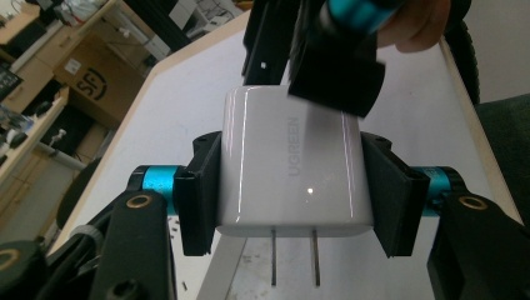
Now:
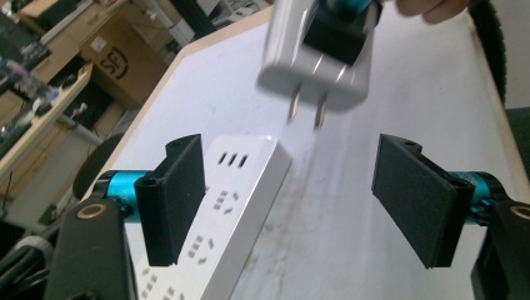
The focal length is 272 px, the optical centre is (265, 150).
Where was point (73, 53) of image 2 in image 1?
[47, 77]
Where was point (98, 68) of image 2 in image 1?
[75, 90]
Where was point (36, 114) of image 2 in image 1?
[11, 145]
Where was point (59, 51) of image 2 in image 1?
[32, 78]
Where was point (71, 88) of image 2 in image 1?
[47, 114]
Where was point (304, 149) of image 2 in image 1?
hidden
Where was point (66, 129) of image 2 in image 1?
[47, 156]
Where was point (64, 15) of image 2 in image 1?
[34, 40]
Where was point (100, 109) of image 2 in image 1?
[81, 132]
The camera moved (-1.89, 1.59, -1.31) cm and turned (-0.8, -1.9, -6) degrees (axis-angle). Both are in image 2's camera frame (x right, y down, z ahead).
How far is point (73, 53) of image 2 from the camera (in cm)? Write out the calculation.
Same point in image 1: (47, 77)
Lens distortion: small
With the camera's turn undone = (47, 77) rotated by (0.8, 1.9, 6) degrees = (69, 53)
Shift in x = 69 - 73 = -4 px, too small to triangulate
Estimated depth ≈ 219.8 cm
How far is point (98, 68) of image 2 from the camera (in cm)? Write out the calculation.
Same point in image 1: (75, 90)
Lens distortion: small
With the camera's turn undone = (75, 90) rotated by (0.8, 1.9, 6) degrees = (95, 69)
Shift in x = 95 - 98 = -3 px, too small to triangulate
Estimated depth ≈ 222.7 cm
